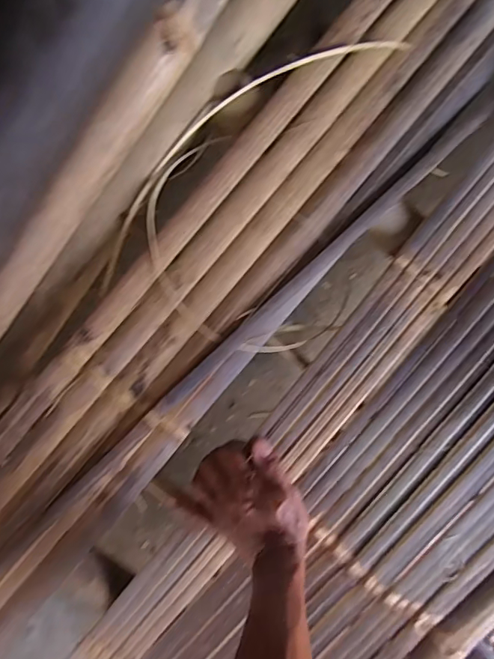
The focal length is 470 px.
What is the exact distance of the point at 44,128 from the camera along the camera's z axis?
10.03 inches

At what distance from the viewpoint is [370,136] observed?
0.454 metres

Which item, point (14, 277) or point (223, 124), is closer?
point (14, 277)

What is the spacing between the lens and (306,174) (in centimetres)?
45.4

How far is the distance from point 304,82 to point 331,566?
0.502 metres

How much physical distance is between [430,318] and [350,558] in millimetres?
279

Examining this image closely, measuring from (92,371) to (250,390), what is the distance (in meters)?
0.426

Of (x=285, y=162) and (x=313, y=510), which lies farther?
(x=313, y=510)

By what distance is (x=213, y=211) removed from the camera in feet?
1.506

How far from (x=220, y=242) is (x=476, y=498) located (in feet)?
1.261

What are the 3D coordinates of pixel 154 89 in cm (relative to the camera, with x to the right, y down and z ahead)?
(-7.1, -18.6, 36.5)

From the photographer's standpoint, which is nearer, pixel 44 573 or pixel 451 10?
pixel 451 10

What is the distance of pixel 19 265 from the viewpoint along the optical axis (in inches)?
14.93

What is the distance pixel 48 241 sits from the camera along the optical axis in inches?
15.28

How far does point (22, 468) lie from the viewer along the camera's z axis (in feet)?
1.561

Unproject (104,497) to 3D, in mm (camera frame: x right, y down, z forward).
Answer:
(-143, 168, 472)

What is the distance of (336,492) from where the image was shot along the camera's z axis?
20.41 inches

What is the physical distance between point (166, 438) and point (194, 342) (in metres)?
0.100

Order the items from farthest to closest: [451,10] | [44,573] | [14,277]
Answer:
[44,573] → [451,10] → [14,277]

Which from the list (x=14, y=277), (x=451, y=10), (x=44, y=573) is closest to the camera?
(x=14, y=277)

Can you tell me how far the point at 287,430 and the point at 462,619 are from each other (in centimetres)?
30.8

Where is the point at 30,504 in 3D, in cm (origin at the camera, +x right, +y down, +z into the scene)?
(-21.9, 17.7, 47.8)

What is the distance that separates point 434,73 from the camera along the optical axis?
1.475 ft
